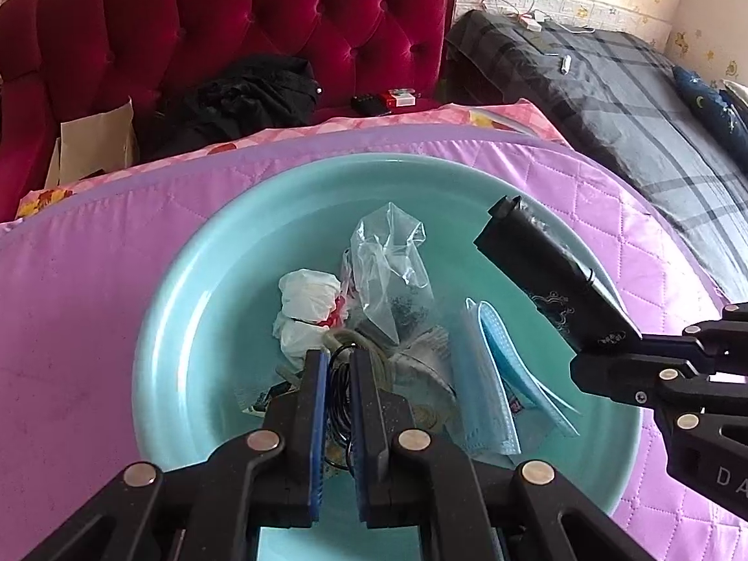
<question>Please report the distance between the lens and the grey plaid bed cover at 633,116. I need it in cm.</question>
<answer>I'd say 87.9 cm.</answer>
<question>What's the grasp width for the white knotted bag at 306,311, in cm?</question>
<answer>roughly 3.2 cm</answer>
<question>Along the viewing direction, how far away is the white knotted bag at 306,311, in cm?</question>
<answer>Estimated at 24.3 cm.</answer>
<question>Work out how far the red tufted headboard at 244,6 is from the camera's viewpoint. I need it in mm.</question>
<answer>Estimated at 822 mm.</answer>
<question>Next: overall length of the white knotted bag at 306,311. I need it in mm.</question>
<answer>close to 62 mm</answer>
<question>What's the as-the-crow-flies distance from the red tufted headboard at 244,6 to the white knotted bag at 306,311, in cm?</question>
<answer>They're about 89.7 cm apart.</answer>
